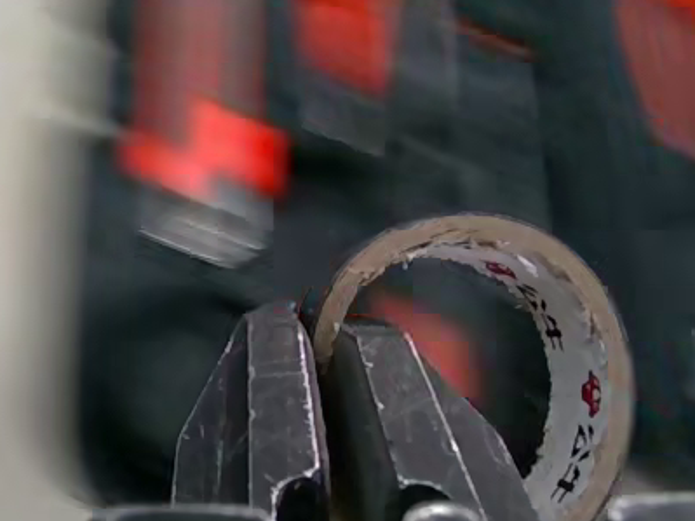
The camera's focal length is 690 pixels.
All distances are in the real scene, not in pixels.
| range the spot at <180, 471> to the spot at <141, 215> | 11.1 centimeters |
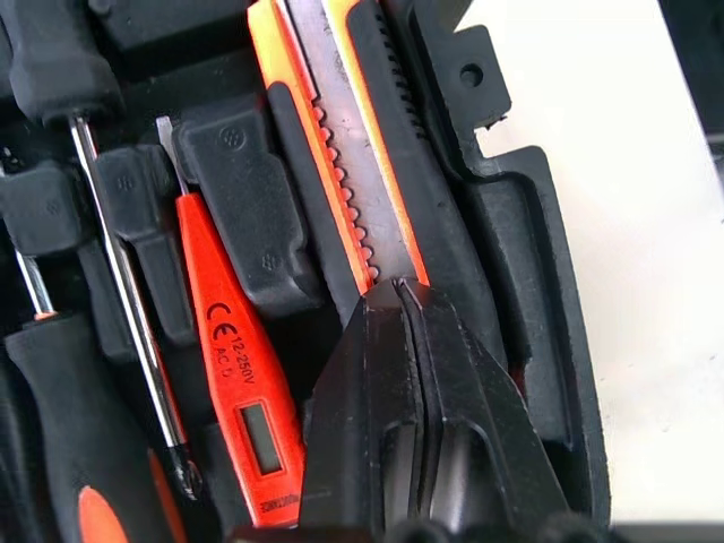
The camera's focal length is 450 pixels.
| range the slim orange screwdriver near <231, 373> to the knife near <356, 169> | 5.3 centimeters |
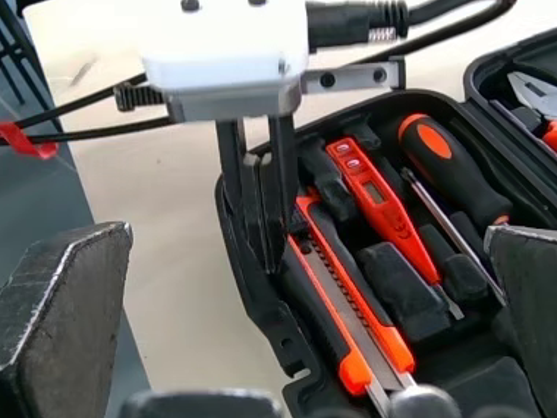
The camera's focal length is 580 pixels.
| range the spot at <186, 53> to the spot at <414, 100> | 18.0 centimeters |
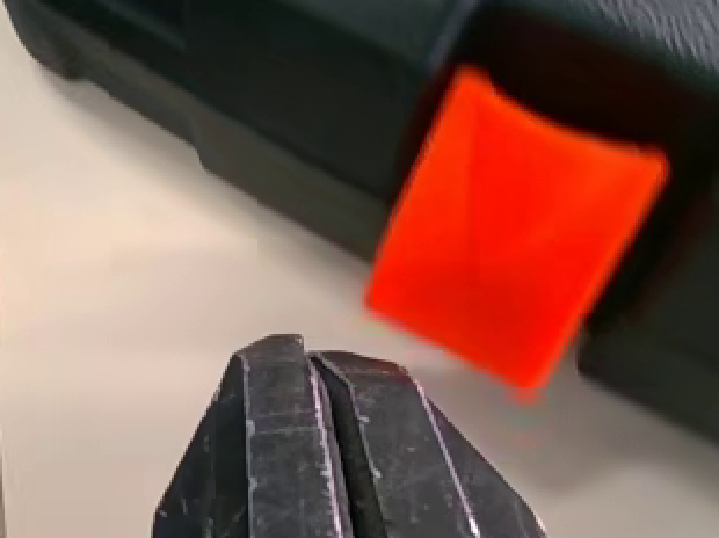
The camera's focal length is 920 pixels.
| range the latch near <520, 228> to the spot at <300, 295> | 4.8 centimeters |
